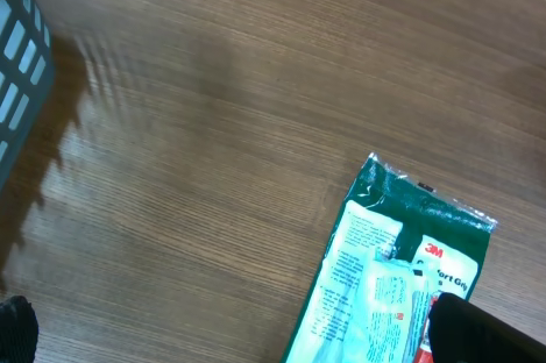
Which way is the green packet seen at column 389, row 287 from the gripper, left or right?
Hmm, right.
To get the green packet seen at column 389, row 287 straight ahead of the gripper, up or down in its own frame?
It's down.
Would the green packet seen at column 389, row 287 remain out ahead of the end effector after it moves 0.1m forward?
yes
